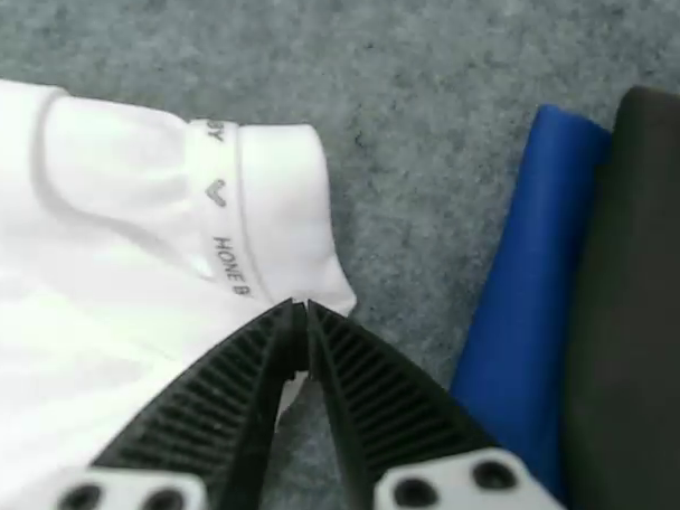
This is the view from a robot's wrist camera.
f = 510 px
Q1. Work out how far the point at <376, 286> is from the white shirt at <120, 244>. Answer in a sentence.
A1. The point at <376, 286> and the white shirt at <120, 244> are 6.4 centimetres apart.

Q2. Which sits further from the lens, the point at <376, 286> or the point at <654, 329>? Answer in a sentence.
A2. Of the pair the point at <654, 329> and the point at <376, 286>, the one farther out is the point at <376, 286>.

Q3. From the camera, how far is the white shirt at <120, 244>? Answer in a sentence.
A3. The white shirt at <120, 244> has a depth from the camera of 12.0 centimetres.

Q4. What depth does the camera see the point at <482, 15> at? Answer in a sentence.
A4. The point at <482, 15> sits 13.1 centimetres from the camera.

